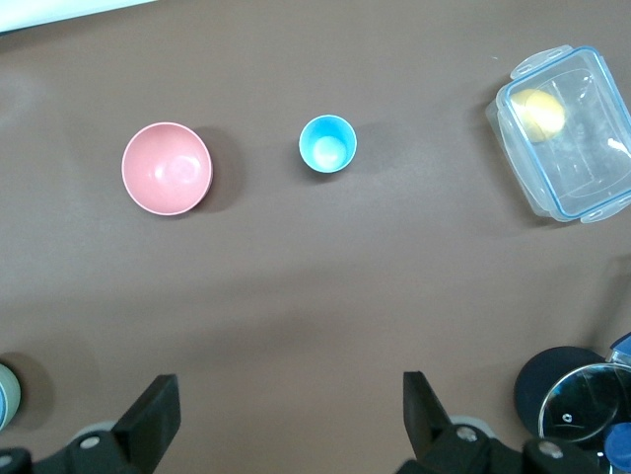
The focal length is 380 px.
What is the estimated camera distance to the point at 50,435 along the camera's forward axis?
2.121ft

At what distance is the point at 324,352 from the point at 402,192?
0.279 metres

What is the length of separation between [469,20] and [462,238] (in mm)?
324

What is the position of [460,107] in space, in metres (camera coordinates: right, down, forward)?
(0.215, -0.197, 0.569)

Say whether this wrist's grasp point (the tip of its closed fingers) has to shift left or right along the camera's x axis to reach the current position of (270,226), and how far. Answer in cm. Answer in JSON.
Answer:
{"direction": "left", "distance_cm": 6.3}

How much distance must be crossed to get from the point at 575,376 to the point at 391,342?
250mm

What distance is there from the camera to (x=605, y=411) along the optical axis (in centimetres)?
53.3

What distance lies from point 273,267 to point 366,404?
26.5 cm

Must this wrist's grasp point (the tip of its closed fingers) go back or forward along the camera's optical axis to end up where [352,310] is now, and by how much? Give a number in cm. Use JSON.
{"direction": "forward", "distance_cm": 43.6}

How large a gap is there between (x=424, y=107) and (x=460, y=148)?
3.28 inches

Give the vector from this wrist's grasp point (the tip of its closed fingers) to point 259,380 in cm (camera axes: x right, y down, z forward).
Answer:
(-8.3, 17.0, 45.3)

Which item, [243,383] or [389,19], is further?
[243,383]

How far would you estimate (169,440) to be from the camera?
0.137 m

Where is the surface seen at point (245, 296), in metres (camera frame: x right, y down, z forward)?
(-0.116, 0.093, 0.610)

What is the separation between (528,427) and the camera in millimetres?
560

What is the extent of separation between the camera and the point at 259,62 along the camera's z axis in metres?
0.585

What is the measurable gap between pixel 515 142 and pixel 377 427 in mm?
475

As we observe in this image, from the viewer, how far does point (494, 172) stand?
0.573 meters

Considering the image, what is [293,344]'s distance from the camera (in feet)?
2.000

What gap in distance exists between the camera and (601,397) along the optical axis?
0.533 metres

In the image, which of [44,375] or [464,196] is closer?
[464,196]

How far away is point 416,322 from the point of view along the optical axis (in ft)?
1.951

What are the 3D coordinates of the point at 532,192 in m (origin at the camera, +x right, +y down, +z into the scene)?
(0.297, -0.064, 0.523)

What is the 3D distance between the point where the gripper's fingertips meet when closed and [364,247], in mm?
439
